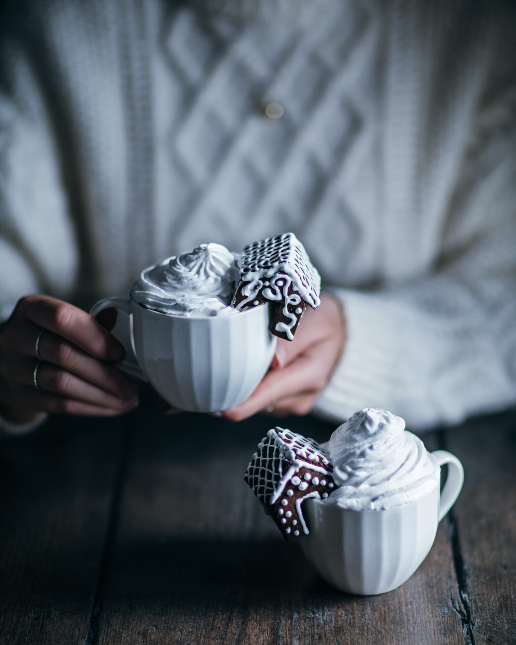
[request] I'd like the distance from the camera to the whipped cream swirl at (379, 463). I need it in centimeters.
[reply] 49.8 cm.
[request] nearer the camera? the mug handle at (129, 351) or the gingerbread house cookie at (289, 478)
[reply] The gingerbread house cookie.
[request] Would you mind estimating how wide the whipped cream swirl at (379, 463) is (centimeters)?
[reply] 7.1 cm.
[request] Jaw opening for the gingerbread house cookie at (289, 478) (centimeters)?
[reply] 5.3 cm.
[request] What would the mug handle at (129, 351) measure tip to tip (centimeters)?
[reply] 6.3 cm.
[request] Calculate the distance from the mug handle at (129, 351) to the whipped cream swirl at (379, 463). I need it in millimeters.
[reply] 214 mm.
